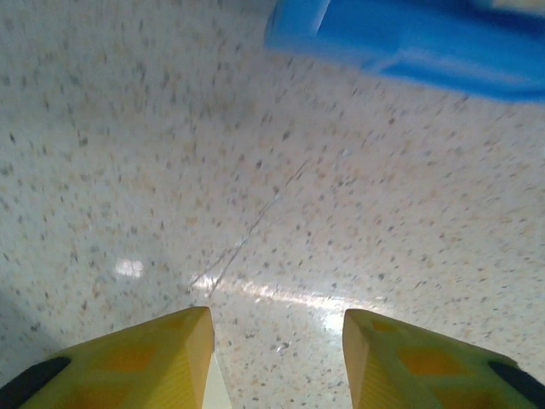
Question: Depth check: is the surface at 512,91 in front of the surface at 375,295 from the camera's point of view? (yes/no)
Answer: Yes.

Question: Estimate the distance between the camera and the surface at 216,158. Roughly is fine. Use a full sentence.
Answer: The distance between the lens and the surface at 216,158 is 157 mm.

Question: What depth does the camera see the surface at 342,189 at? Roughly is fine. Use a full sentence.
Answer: The z-distance from the camera to the surface at 342,189 is 171 mm.

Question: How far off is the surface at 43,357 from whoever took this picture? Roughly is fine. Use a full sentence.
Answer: The z-distance from the camera to the surface at 43,357 is 170 mm.

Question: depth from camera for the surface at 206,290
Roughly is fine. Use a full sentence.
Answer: The camera sees the surface at 206,290 at a depth of 174 mm.

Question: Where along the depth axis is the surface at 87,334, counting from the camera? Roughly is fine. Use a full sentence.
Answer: As far as I can tell, the surface at 87,334 is 170 mm from the camera.

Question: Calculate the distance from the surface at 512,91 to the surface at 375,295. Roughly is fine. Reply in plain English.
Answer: Straight-line distance, the surface at 512,91 to the surface at 375,295: 120 mm.

